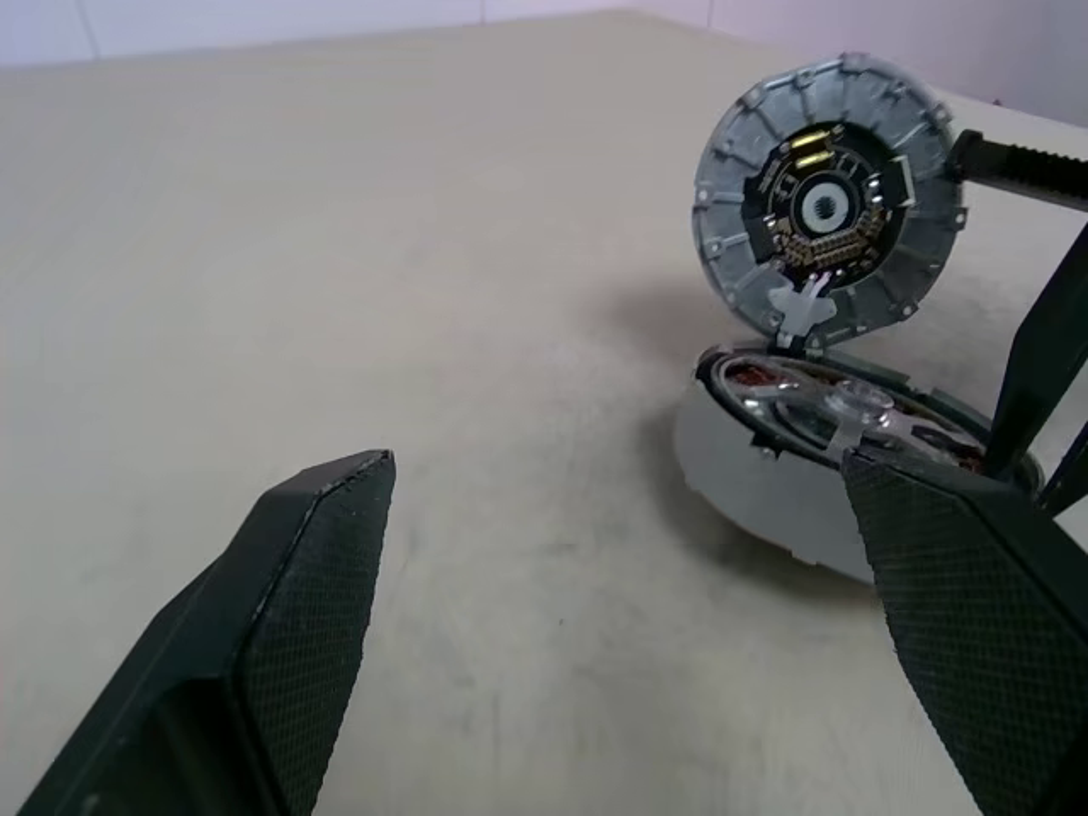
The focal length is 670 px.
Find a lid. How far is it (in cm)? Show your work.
Position in the image: (828, 216)
Endpoints: (789, 74), (870, 330)
Size in pixels = √((870 − 789)² + (330 − 74)²) = 269 px
Physical size ≈ 7.8 cm
Depth = focal length × physical size ÷ size in pixels = 670 × 7.8 ÷ 269 = 19.4 cm
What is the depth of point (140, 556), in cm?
17.4
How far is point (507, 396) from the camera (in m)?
0.236
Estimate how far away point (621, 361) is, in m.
0.256
